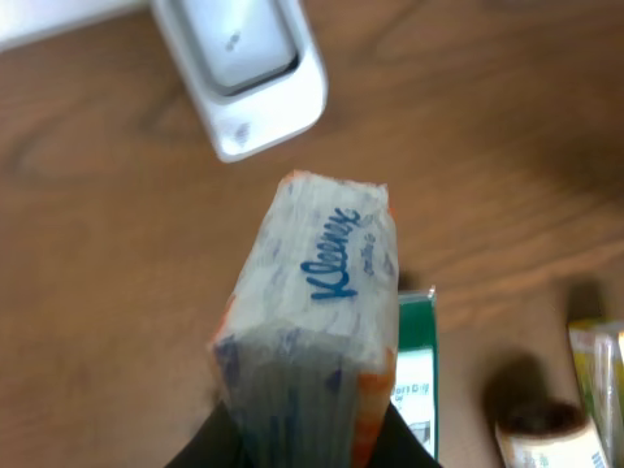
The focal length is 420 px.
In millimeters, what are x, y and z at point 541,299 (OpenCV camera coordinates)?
(195, 56, 366)

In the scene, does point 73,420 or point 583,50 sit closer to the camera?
point 73,420

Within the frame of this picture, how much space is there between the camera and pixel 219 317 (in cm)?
33.6

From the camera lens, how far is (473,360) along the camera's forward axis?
35.5 cm

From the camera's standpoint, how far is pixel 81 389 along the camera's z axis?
319 mm

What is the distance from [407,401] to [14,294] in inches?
12.29

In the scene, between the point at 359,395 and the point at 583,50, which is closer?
the point at 359,395

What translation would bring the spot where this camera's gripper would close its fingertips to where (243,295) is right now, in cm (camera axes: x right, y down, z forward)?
(-0.6, -2.4, -3.0)

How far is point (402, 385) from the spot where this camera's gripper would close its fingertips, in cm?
23.8

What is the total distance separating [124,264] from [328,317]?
31.2 cm

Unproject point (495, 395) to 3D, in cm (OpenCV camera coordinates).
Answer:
(15.2, 13.4, 35.4)

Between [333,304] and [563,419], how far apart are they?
12.92 inches

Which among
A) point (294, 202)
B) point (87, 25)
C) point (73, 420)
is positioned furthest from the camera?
point (87, 25)

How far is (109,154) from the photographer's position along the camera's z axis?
1.115 ft

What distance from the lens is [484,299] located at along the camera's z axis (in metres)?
0.361

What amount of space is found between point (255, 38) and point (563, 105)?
0.284 meters

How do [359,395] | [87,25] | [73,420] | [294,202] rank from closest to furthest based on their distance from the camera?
1. [359,395]
2. [294,202]
3. [73,420]
4. [87,25]

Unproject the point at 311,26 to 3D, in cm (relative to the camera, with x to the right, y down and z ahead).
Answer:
(-0.1, -18.2, 37.0)

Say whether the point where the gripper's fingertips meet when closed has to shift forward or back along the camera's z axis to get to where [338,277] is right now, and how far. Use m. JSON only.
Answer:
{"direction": "back", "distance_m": 0.028}

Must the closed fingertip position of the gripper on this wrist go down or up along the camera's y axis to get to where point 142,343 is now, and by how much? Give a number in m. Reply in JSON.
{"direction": "down", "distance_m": 0.053}

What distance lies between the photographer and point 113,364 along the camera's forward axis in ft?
1.062

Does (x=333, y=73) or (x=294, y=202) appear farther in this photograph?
(x=333, y=73)

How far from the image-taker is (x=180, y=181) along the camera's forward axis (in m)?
0.344

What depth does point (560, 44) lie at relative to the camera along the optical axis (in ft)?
1.290

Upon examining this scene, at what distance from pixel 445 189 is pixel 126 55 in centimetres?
29.4

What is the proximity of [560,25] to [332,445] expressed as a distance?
1.510ft

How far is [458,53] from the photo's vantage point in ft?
1.252
